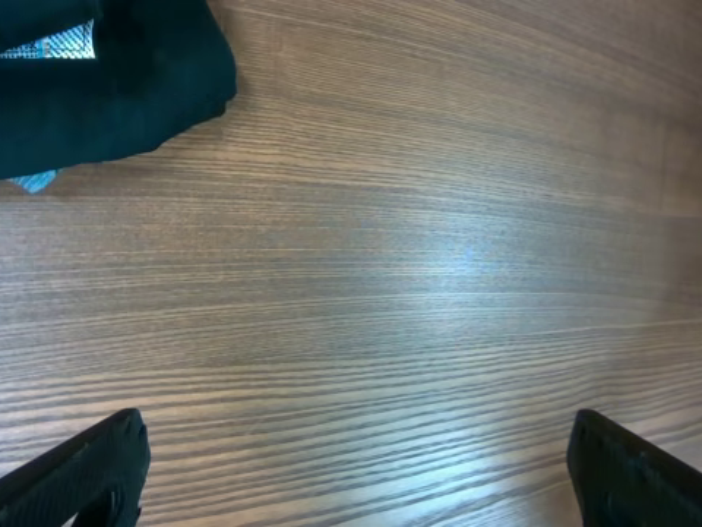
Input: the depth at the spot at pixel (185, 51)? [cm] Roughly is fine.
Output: Approximately 24 cm
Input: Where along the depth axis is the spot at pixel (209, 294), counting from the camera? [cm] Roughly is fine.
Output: Approximately 29 cm
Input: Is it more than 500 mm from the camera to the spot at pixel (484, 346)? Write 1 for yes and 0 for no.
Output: 0
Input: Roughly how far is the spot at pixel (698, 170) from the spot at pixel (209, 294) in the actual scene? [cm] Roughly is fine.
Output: Approximately 57 cm
